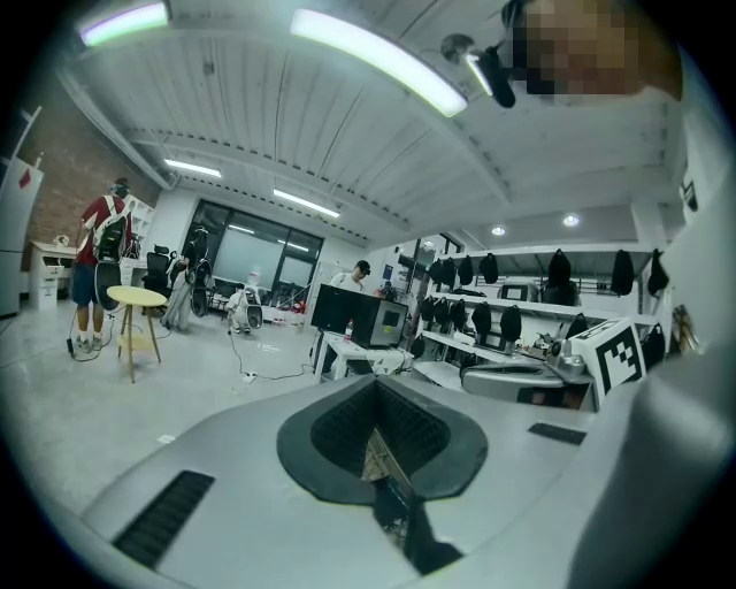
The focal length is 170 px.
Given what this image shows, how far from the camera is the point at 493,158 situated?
1.30 meters

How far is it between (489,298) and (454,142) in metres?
1.39

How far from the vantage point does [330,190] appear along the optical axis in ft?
8.36

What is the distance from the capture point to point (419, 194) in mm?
2383

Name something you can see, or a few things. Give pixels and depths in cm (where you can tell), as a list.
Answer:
- monitor (352, 312): 173.1 cm
- round yellow table (136, 297)

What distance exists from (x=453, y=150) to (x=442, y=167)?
29.5 centimetres

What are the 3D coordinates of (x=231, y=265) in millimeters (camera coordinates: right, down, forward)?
(-3467, -683, 3607)

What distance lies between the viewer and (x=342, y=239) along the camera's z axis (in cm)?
475.2

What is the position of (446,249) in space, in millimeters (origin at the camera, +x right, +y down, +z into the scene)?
(3238, -1873, 6989)

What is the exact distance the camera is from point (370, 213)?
9.624 feet

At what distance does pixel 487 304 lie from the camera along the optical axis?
1.23 metres

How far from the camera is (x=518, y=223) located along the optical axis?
129.32 inches

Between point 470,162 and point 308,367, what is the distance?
315.1cm

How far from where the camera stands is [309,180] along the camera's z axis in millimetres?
2379

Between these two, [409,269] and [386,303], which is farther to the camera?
[409,269]

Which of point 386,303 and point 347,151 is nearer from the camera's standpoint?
point 386,303

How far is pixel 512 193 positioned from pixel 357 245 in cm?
396.2
